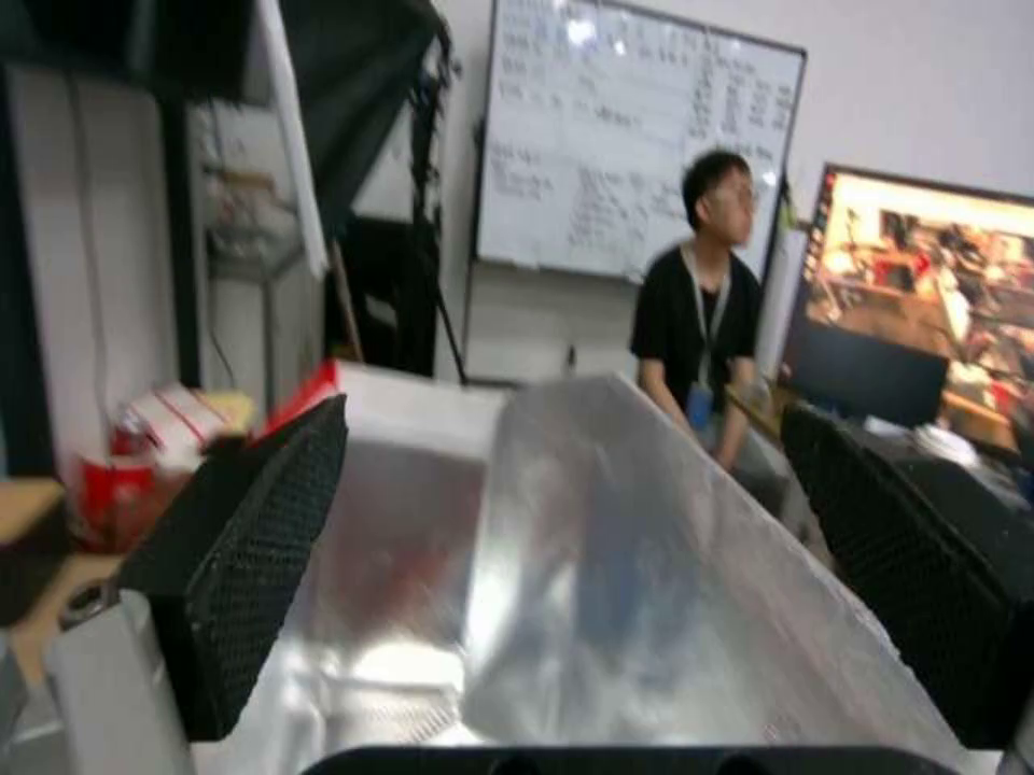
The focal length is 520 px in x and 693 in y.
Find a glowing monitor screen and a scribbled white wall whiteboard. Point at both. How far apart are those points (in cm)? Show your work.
Glowing monitor screen: at (926, 324), depth ~ 100.9 cm
Scribbled white wall whiteboard: at (636, 152), depth ~ 235.8 cm
Difference in the image plane ~ 75.9 cm
Depth difference = 235.8 - 100.9 = 134.9 cm
Distance = sqrt(difference in the image plane**2 + depth difference**2) = sqrt(75.9**2 + 134.9**2) = 154.8 cm
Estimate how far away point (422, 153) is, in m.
1.694
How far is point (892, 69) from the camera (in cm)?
250.3
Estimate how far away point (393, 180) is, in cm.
251.1
